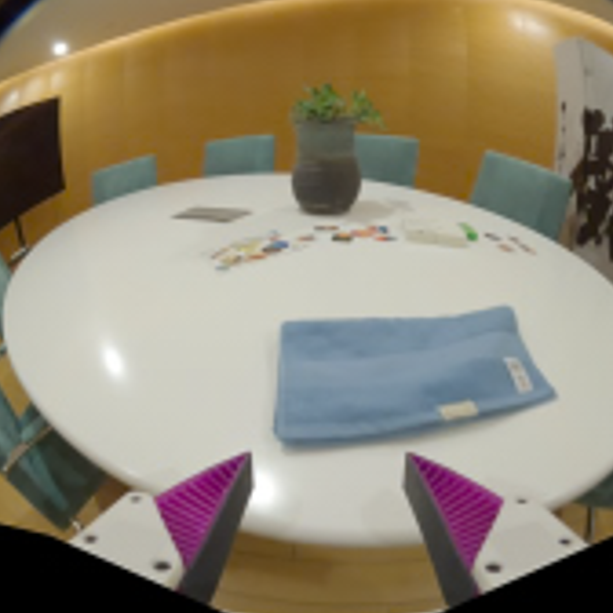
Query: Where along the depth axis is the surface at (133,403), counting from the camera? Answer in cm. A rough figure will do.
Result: 34
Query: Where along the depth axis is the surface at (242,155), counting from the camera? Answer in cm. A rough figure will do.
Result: 185
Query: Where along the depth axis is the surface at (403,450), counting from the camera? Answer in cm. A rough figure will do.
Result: 27
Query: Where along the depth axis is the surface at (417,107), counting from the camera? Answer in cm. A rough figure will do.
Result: 227
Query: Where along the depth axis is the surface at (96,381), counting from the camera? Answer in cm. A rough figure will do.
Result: 37
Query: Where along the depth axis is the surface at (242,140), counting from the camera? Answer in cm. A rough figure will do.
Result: 181
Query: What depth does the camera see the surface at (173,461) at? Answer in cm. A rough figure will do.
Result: 27
